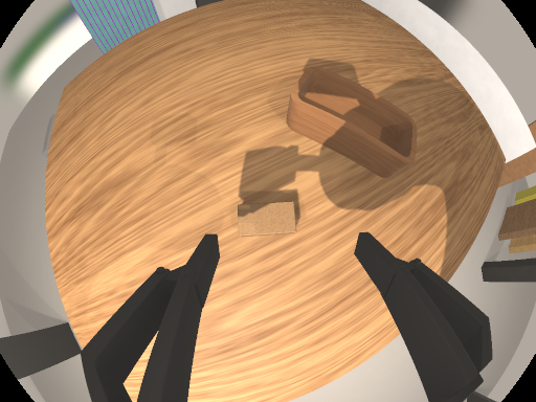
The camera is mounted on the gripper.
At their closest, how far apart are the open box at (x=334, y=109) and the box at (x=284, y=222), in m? 0.089
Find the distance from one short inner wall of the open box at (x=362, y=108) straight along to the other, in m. 0.148
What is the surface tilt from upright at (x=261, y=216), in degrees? 90
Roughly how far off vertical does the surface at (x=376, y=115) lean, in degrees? 1
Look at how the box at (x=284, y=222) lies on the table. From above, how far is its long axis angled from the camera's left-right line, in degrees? 4
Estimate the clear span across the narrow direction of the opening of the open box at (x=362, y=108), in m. 0.068
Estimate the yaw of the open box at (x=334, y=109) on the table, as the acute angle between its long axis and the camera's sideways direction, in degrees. 27
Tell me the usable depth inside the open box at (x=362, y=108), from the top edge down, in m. 0.042
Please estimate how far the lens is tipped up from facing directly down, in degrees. 13
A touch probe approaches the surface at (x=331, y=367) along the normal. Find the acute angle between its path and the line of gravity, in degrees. 0
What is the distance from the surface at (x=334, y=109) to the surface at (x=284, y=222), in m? 0.173
